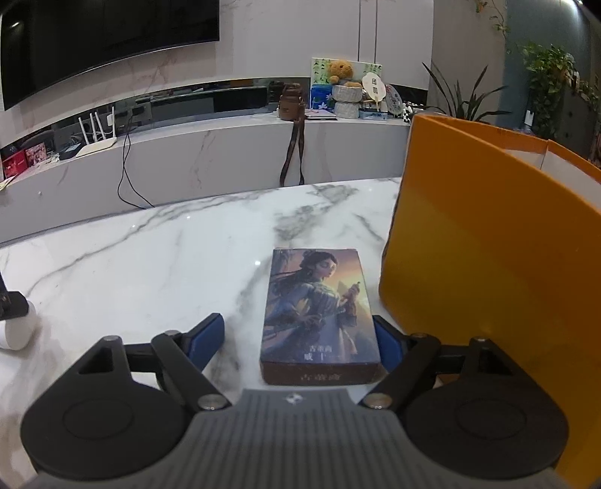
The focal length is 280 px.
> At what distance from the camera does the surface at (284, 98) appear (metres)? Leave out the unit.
1.065
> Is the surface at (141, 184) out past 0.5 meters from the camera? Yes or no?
yes
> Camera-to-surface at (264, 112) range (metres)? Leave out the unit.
1.274
